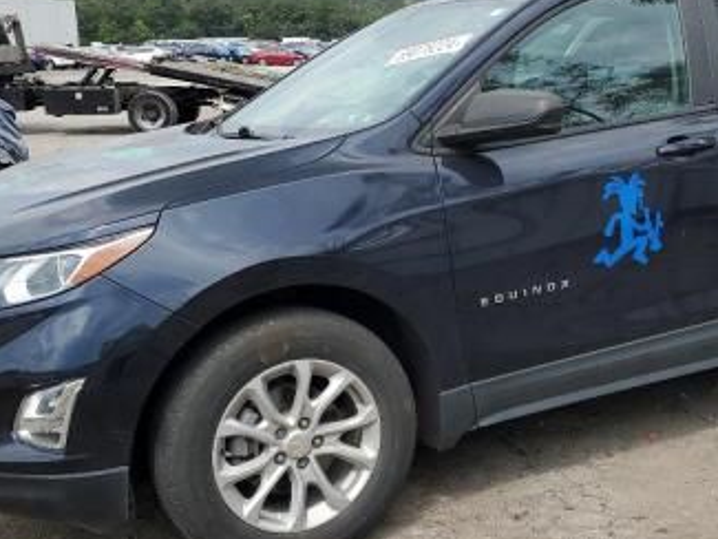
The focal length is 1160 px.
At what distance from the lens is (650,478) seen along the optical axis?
4.03 metres

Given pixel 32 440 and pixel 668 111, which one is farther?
pixel 668 111

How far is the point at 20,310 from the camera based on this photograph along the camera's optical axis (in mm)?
3325

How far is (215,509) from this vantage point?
3386mm

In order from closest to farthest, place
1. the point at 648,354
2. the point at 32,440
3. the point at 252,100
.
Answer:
the point at 32,440 < the point at 648,354 < the point at 252,100

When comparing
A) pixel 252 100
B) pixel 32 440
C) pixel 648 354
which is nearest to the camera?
pixel 32 440

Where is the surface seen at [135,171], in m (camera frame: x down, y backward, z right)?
(-0.31, -3.74, -0.69)

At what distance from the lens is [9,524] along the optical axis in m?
4.11

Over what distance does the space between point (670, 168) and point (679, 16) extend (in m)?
0.62

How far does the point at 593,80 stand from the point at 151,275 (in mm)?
1682

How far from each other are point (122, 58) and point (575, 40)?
55.4 feet

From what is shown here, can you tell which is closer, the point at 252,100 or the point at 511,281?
the point at 511,281

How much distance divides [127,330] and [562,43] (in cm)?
178

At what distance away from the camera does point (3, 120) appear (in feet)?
32.2

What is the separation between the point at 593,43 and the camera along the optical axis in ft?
13.2

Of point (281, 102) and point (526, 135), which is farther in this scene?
point (281, 102)

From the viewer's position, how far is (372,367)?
3533mm

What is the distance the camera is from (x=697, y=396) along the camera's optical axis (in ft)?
15.7

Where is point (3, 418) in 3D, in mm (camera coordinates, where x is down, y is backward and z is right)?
(415, -3358, -980)

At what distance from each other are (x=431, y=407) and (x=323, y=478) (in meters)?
0.43

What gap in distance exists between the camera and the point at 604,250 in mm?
3867

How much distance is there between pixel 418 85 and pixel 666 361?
131 centimetres

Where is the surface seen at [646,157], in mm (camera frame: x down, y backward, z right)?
(-385, -3929, 986)
